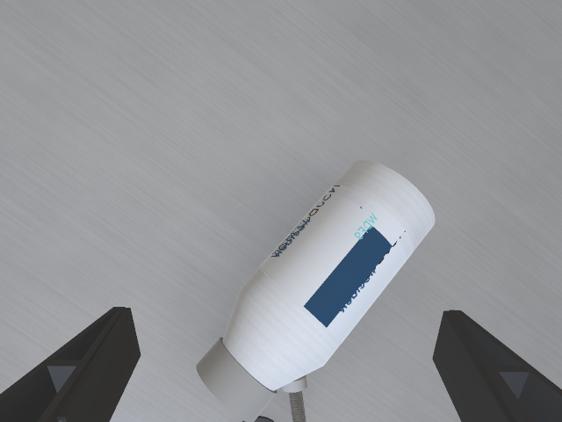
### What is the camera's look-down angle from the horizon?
77°.

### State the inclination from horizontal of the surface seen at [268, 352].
24°.

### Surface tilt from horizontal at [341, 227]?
32°.

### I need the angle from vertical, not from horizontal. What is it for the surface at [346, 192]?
37°.

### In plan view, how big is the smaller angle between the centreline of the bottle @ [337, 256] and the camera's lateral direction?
48°.

